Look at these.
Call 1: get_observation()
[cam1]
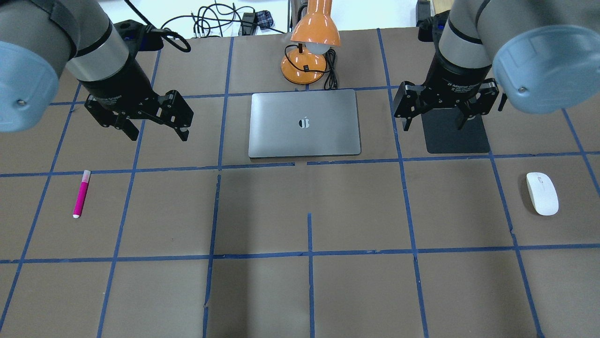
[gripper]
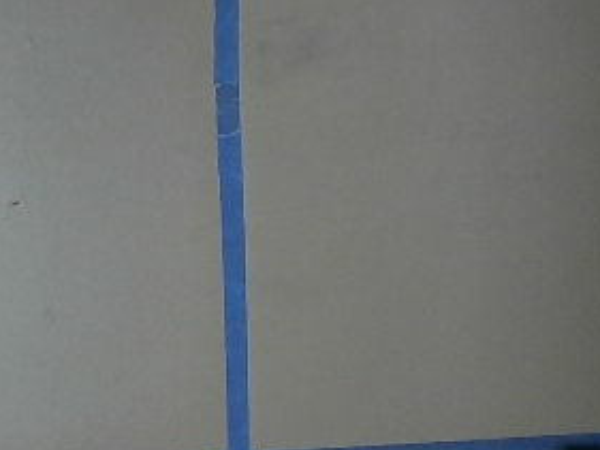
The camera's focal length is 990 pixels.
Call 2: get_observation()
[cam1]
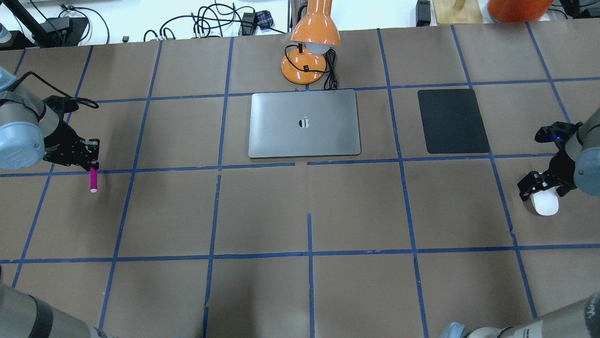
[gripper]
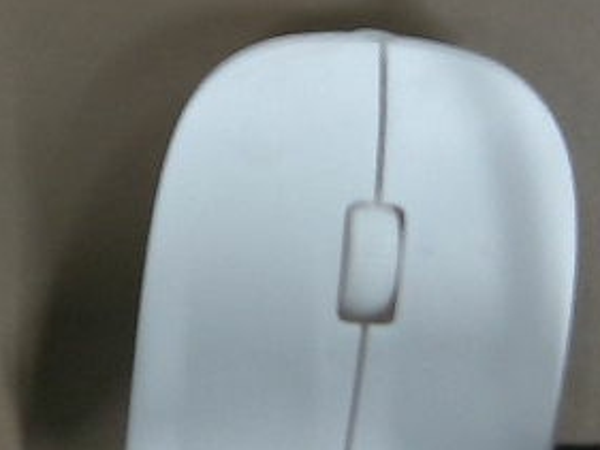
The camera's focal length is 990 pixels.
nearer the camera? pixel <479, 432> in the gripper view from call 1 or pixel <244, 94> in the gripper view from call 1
Pixel <244, 94> in the gripper view from call 1 is nearer the lens.
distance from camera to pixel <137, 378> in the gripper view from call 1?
Roughly 45.5 cm.
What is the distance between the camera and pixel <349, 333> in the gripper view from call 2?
It's about 13.0 cm away.
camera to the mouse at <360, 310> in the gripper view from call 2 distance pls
Roughly 12.9 cm.
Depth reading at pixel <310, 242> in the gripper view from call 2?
Close to 12.6 cm.
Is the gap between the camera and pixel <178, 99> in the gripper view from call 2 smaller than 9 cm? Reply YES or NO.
NO.
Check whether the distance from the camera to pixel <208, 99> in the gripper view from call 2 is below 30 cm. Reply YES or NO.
YES.
